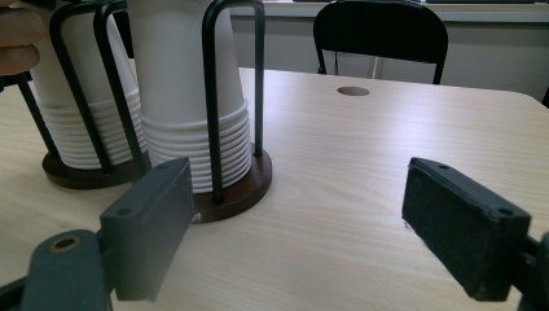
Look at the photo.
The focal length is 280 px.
Calculate the distance from the spot at pixel <518, 95> to the spot at pixel <181, 250>. Use meters. A rough figure will do. -> 0.51 m
which one closer to camera, the spot at pixel <181, 250> or the spot at pixel <364, 48>? -> the spot at pixel <181, 250>
How far back from the lens is the spot at pixel <232, 255>, in meters? A rough figure will do. -> 0.16 m
Need depth of the spot at pixel <518, 95> from the camera. Use meters. A rough figure will do. -> 0.42 m
